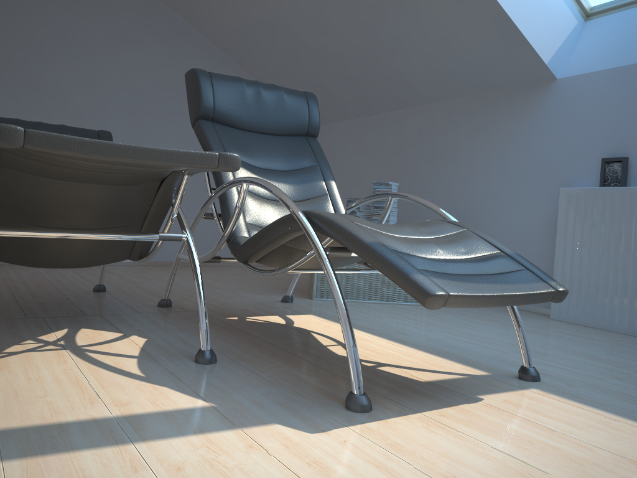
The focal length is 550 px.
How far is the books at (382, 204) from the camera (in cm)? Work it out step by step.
Opposite edges: (386, 181), (385, 223)
Real size ≈ 28.7 cm
Size in the image = √((386 - 385)² + (223 - 181)²) = 42 px
Distance = focal length · real size / size in the image = 550 · 28.7 / 42 = 375.8 cm
